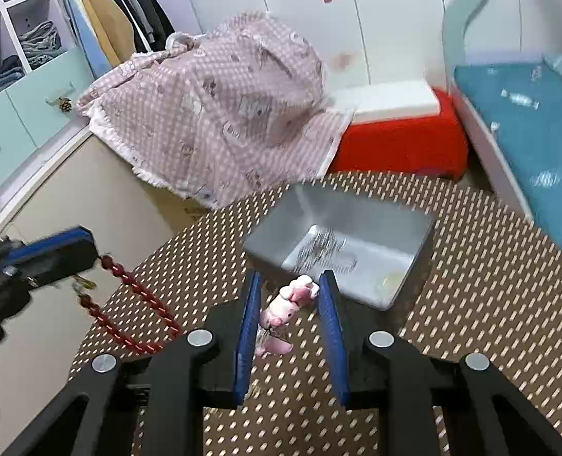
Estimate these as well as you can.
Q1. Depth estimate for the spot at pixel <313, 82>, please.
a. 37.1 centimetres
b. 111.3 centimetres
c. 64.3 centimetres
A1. b

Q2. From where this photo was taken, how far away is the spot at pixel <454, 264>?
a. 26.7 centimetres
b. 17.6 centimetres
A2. a

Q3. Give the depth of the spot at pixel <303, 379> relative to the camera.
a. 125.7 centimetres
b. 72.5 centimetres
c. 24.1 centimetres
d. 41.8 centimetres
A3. c

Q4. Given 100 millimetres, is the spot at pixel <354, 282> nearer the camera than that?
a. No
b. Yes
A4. a

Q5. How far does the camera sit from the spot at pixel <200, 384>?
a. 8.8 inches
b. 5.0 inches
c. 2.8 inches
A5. c

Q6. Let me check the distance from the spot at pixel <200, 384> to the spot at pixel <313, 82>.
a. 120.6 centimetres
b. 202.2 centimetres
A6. a

